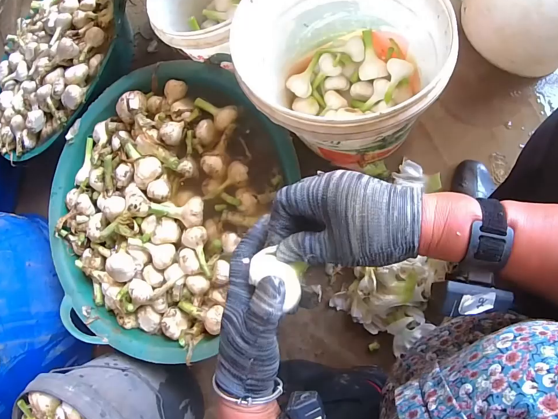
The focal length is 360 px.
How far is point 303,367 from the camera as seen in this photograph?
65.3 cm

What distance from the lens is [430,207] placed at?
25.1 centimetres

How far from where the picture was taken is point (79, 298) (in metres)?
0.632

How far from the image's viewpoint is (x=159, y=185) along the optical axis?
614 mm

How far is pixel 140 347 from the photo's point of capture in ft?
1.904

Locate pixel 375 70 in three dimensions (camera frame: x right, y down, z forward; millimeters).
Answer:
(162, -252, 587)

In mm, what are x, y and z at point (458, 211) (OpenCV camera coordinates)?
(133, -1, 243)

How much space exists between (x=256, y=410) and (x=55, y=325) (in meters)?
0.651

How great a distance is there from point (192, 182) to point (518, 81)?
0.692 meters

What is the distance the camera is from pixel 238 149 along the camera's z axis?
602mm

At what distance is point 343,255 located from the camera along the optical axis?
0.265m

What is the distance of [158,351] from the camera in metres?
0.571

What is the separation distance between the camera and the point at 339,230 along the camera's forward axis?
0.855 ft

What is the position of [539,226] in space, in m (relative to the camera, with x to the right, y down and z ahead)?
(0.198, 0.009, 0.220)

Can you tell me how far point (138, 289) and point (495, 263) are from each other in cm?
55.3

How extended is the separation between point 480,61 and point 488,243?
58.3 cm
